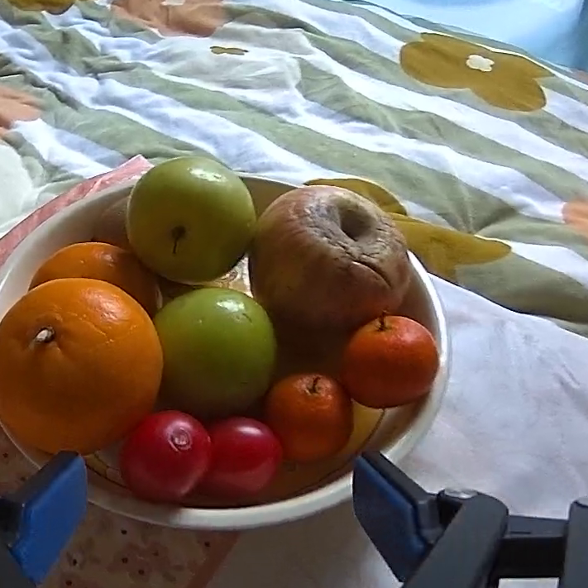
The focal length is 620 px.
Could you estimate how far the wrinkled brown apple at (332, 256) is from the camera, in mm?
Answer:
~238 mm
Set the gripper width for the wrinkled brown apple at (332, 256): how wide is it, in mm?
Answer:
~68 mm
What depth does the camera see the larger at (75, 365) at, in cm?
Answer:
~18.7 cm
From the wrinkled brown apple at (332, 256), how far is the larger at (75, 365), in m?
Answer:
~0.110 m
